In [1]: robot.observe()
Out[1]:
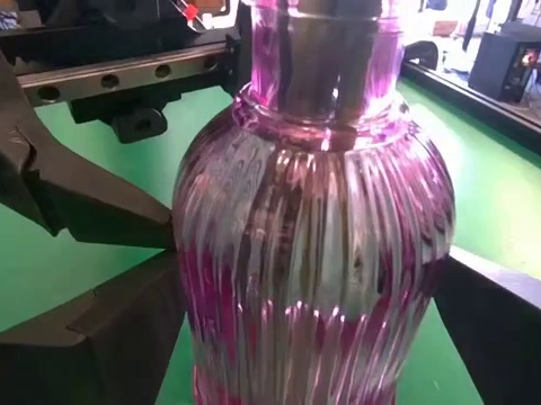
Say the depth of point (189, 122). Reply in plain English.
Measured from the camera, point (189, 122) is 33.6 cm away.
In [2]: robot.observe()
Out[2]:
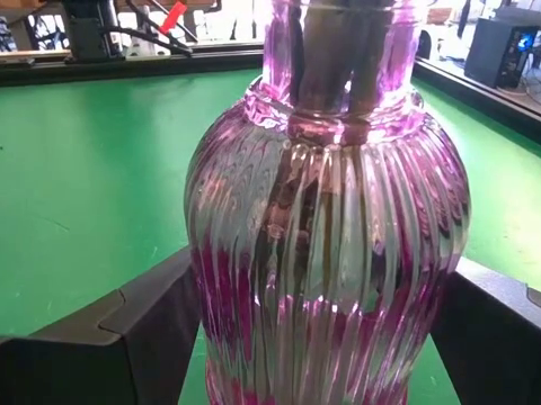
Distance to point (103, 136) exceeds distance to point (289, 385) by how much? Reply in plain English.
The front-to-back separation from point (289, 385) back to point (103, 136) is 22.1 cm.
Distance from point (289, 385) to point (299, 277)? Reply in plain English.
Measured point to point, point (299, 277) and point (289, 385) are 3.2 cm apart.
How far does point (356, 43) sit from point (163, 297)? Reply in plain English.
Measured in 3D, the distance from point (163, 297) to point (356, 43) is 5.9 cm.
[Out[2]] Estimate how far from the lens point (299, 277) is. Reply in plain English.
Point (299, 277) sits 6.8 cm from the camera.
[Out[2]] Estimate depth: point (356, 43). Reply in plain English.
The camera sees point (356, 43) at a depth of 6.0 cm.
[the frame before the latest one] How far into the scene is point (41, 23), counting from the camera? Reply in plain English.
Point (41, 23) has a depth from the camera of 12.8 cm.
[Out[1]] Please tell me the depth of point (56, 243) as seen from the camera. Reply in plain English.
The range from the camera to point (56, 243) is 19.5 cm.
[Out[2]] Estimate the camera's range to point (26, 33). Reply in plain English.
The camera's distance to point (26, 33) comes out to 129.1 cm.
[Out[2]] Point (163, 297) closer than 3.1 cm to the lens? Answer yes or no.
no
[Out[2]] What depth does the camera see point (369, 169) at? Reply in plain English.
From the lens, point (369, 169) is about 6.7 cm away.
